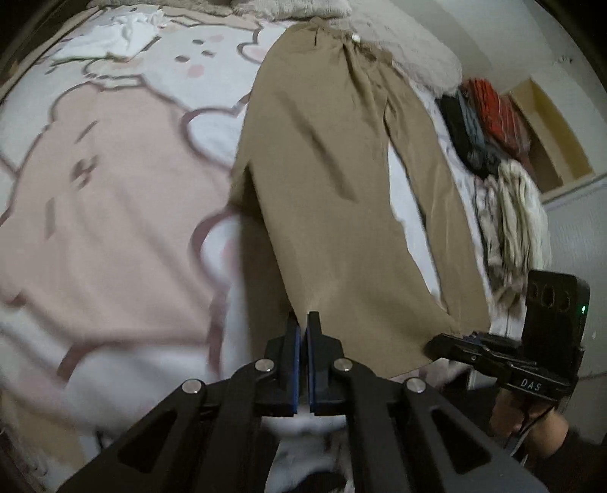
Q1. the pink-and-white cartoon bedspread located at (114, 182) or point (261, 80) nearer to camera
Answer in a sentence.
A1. The pink-and-white cartoon bedspread located at (114, 182) is closer.

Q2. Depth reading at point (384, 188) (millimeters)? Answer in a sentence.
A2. The depth is 312 millimeters.

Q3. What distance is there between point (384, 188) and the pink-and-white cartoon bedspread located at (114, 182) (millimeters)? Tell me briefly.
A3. Best guess: 345 millimeters.

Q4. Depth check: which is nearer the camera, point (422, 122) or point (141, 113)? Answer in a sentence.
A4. That's point (141, 113).

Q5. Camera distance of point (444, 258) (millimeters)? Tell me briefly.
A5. Maybe 348 millimeters.

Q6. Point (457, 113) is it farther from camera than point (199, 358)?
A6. yes

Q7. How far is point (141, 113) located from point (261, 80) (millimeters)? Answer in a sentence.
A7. That's roughly 199 millimeters.

